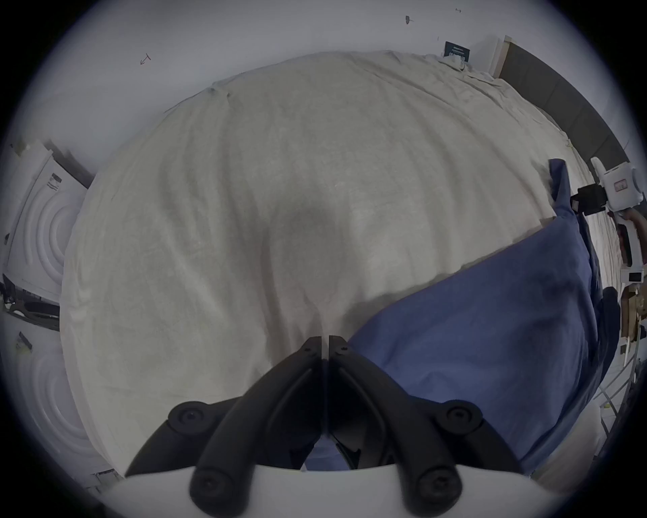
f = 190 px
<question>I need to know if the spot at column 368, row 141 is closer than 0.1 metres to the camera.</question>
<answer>no</answer>
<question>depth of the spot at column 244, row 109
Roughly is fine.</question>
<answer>0.25 metres</answer>
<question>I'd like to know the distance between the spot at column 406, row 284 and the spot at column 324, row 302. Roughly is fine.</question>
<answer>0.06 metres</answer>
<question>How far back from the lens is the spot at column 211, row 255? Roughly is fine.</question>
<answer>0.15 metres</answer>
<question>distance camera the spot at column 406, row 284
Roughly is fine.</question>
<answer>0.13 metres</answer>
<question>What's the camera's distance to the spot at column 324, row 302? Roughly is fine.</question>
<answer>0.13 metres</answer>
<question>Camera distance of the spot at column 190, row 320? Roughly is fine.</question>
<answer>0.14 metres</answer>
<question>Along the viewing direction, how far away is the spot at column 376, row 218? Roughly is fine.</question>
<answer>0.15 metres</answer>
